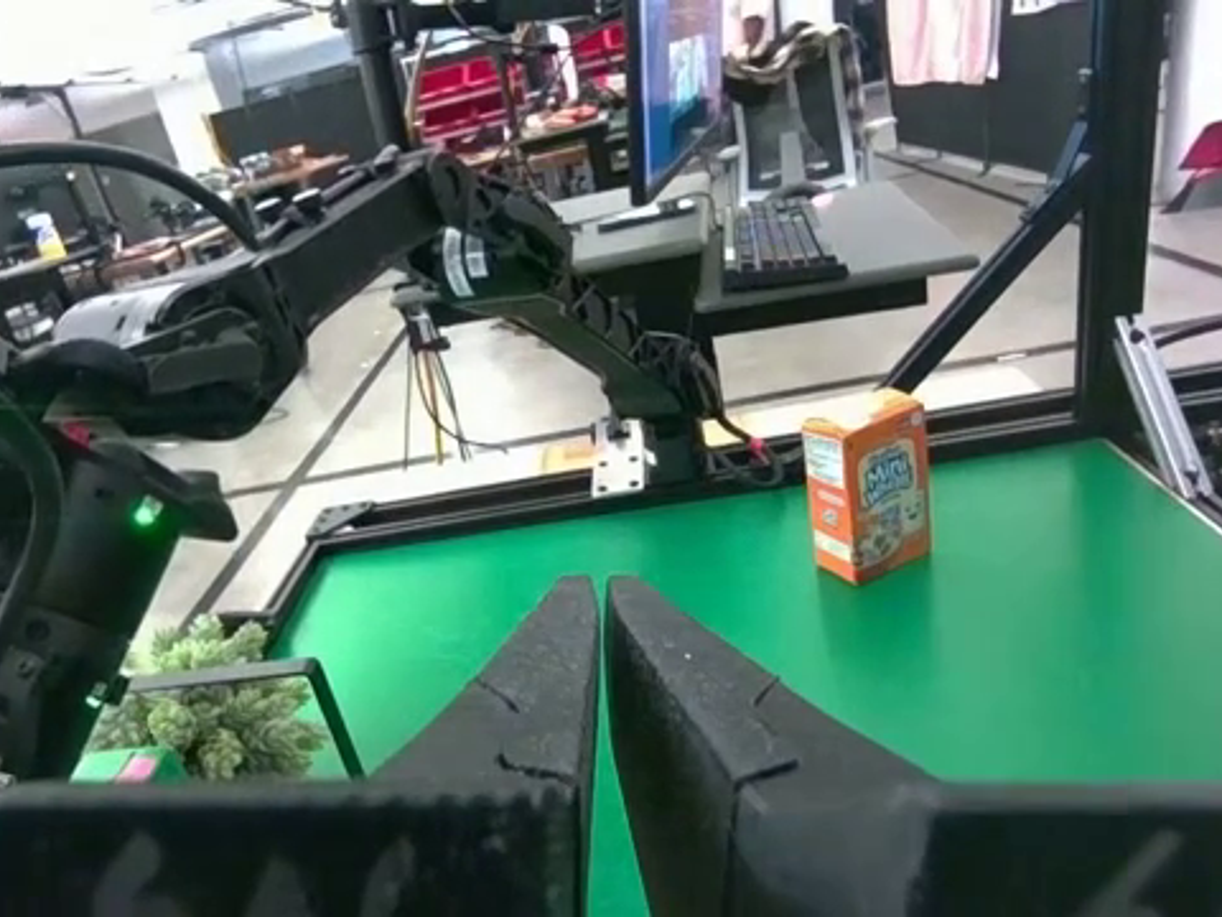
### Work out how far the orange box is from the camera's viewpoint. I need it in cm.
55.7 centimeters

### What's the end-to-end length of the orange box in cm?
13.1 centimeters

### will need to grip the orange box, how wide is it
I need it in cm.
8.4 centimeters

